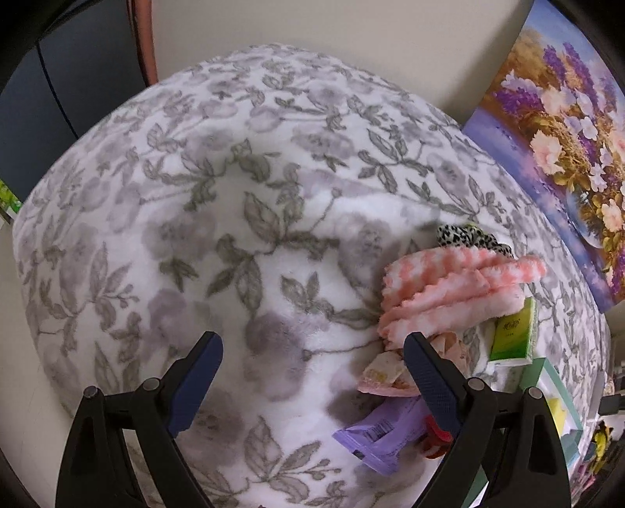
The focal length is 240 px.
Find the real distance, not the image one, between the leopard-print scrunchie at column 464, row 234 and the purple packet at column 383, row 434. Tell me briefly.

My estimate is 18.1 cm.

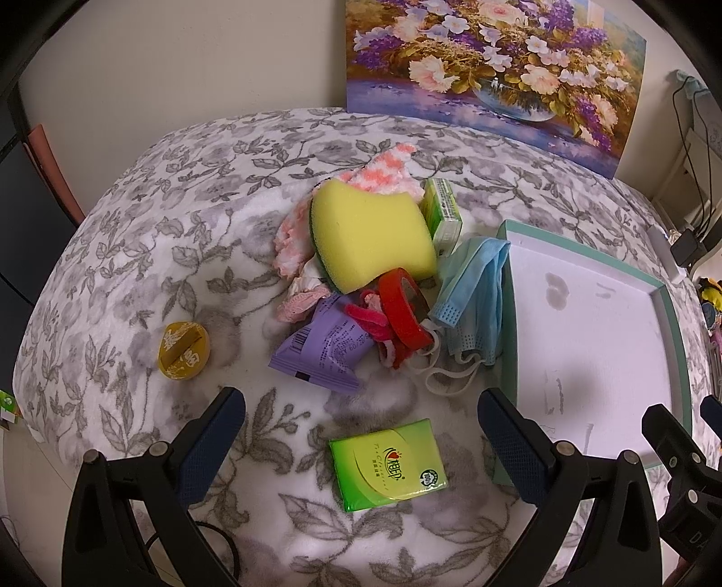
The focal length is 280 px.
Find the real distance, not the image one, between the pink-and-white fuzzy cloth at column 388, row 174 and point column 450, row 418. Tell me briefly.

My estimate is 20.6 cm.

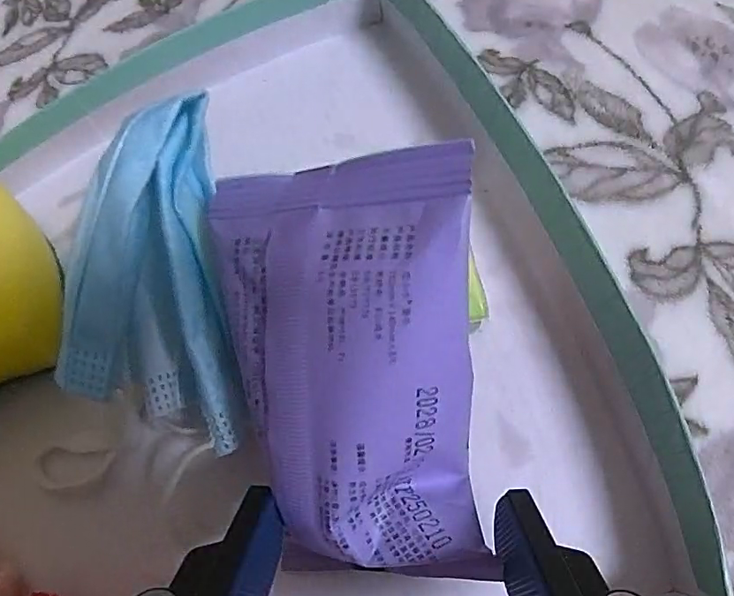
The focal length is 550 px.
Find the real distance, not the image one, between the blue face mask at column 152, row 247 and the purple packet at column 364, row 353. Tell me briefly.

My estimate is 5.9 cm.

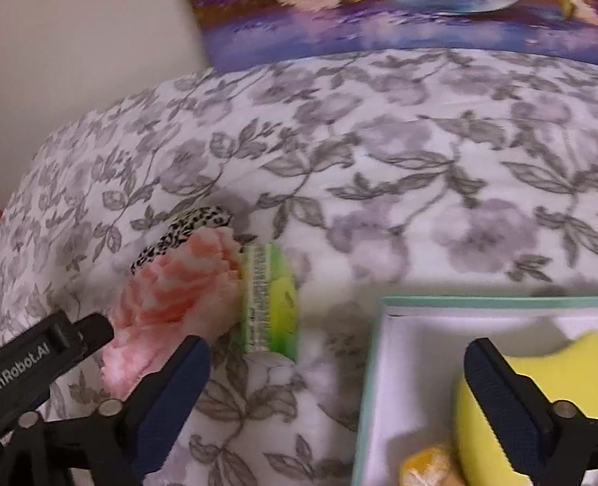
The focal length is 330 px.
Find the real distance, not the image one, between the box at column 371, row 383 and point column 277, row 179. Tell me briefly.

My estimate is 17.8 cm.

